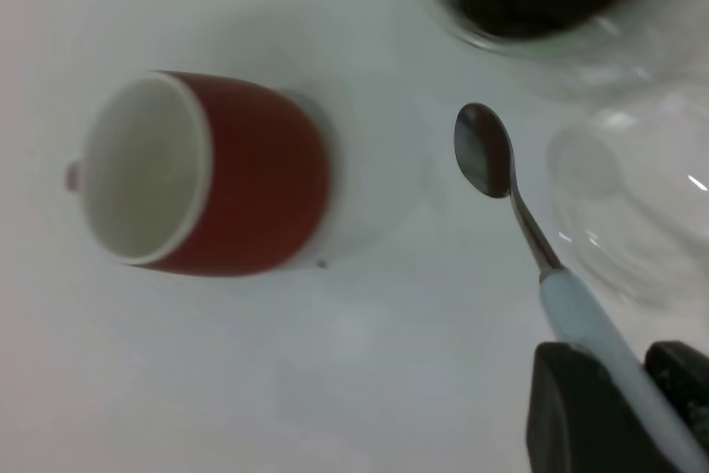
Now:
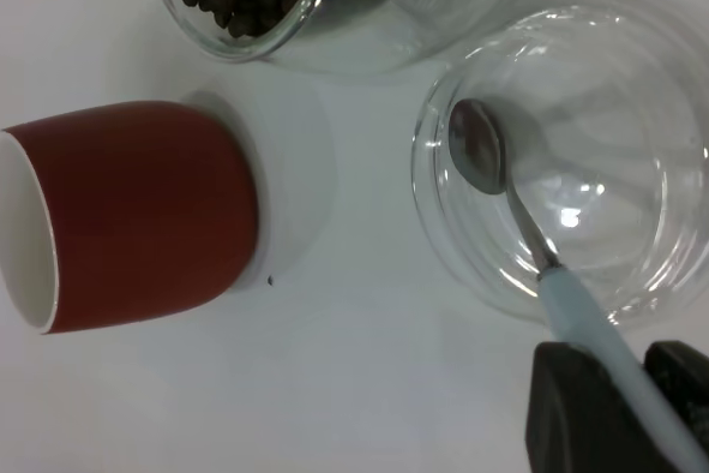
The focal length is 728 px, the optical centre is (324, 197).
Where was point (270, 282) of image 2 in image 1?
[322, 265]
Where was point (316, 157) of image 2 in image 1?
[408, 158]
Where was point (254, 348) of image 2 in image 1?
[284, 326]
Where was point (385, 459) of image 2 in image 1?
[422, 427]
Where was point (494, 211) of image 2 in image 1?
[591, 217]
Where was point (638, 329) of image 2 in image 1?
[703, 313]
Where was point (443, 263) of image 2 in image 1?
[528, 256]
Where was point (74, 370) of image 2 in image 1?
out of view
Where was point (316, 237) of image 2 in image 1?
[390, 226]
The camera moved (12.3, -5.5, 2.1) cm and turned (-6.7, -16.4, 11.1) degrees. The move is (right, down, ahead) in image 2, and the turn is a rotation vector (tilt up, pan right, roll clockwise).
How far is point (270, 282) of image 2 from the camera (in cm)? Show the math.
In image 1: (322, 265)
Lens distortion: small
Without the rotation = (322, 265) rotated by (6.7, 16.4, -11.1) degrees = (540, 159)
Shift in x = 540 − 270 = 270 px
Pixels from centre = 540 − 324 = 216 px
Depth = (focal length × move right − pixels from centre × move ahead) ÷ shift = (728 × 12.3 − 216 × 2.1) ÷ 270 = (8954.4 − 453.6) ÷ 270 = 8500.8 ÷ 270 = 31.5 cm
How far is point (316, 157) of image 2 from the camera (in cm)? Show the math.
In image 1: (408, 158)
Lens distortion: small
Without the rotation = (408, 158) rotated by (6.7, 16.4, -11.1) degrees = (616, 27)
Shift in x = 616 − 316 = 300 px
Pixels from centre = 616 − 324 = 292 px
Depth = (focal length × move right − pixels from centre × move ahead) ÷ shift = (728 × 12.3 − 292 × 2.1) ÷ 300 = (8954.4 − 613.2) ÷ 300 = 8341.2 ÷ 300 = 27.8 cm
